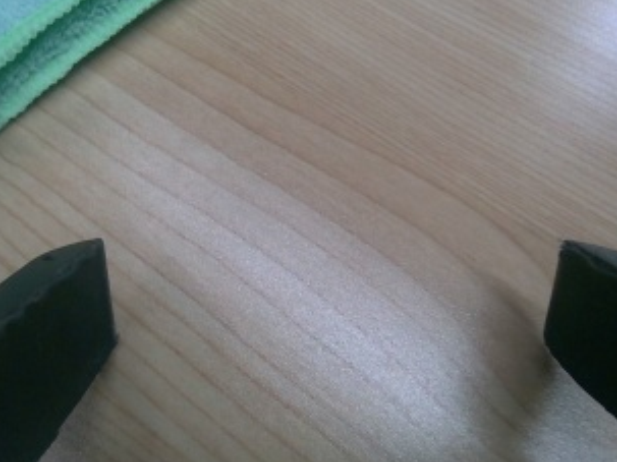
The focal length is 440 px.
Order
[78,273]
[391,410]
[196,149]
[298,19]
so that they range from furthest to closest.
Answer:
1. [298,19]
2. [196,149]
3. [391,410]
4. [78,273]

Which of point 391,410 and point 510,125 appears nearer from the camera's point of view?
point 391,410

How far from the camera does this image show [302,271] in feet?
0.339

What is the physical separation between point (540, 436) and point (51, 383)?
0.303ft

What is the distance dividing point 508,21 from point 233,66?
90 mm

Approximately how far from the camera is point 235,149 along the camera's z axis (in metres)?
0.116

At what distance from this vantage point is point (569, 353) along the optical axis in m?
0.083

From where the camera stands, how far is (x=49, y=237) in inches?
4.02

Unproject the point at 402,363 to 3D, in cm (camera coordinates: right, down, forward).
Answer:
(2.0, 2.9, 9.6)

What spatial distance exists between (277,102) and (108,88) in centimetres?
4.8

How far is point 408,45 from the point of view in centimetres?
13.7

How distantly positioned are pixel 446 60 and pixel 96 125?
104mm

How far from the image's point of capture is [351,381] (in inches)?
3.69

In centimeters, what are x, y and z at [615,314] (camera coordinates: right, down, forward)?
(4.9, 1.3, 7.2)

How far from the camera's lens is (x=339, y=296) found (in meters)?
0.101

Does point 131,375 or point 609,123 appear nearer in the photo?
point 131,375

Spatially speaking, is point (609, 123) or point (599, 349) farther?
point (609, 123)

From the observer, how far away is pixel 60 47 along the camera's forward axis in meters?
0.120

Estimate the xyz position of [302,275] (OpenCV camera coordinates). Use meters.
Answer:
(-0.002, 0.010, 0.103)

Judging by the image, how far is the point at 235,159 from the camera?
0.377ft

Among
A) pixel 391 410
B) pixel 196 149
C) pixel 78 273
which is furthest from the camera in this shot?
pixel 196 149

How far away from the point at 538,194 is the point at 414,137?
0.115 feet

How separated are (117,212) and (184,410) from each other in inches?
1.95
